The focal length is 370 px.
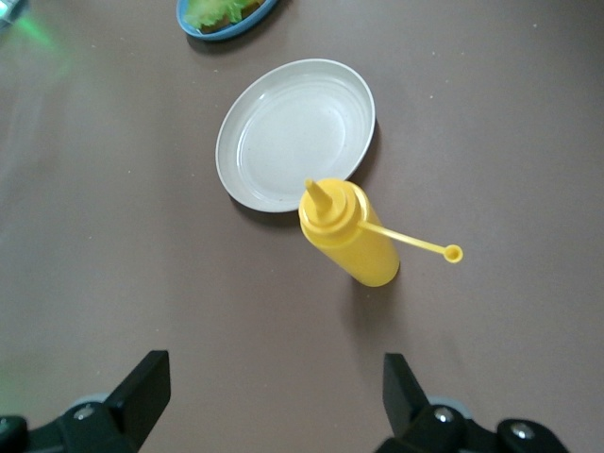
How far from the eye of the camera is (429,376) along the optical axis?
1.005ft

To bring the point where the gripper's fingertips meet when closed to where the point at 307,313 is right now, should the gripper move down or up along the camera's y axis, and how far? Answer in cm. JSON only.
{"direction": "down", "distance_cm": 2.6}

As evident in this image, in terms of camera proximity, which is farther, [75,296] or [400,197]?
[75,296]

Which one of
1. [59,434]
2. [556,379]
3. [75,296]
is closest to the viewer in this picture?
[59,434]

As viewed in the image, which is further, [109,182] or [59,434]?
[109,182]

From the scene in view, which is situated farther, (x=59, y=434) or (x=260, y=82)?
(x=260, y=82)

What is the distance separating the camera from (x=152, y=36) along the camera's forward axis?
2.074 feet

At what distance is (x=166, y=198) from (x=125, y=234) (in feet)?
0.257

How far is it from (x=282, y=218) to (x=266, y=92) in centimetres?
17.2

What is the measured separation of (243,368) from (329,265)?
0.452 ft

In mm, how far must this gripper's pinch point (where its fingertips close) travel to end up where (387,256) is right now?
153

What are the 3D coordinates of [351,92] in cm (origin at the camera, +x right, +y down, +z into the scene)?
(5.4, -15.5, 41.6)

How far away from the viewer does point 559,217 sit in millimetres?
309

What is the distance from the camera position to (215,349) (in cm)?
39.2

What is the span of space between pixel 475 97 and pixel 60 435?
1.351ft

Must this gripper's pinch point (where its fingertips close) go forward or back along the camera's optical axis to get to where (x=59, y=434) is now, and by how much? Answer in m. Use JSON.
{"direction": "back", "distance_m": 0.066}

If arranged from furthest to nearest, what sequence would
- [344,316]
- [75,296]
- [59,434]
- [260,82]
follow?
[75,296], [260,82], [344,316], [59,434]

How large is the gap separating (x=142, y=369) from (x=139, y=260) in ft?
1.247

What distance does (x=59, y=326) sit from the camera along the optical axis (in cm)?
49.3

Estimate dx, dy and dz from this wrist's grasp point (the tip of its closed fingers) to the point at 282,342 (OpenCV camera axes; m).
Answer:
(-0.011, 0.055, 0.202)

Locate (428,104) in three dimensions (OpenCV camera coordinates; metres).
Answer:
(0.133, -0.133, 0.390)

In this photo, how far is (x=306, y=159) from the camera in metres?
0.420

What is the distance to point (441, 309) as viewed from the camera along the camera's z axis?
0.320 metres

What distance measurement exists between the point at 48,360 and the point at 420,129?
0.548 metres

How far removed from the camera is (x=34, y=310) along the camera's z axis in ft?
1.710

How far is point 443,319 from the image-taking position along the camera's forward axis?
31.7 centimetres

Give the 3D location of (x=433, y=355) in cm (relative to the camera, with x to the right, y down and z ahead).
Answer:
(11.0, 10.9, 31.1)
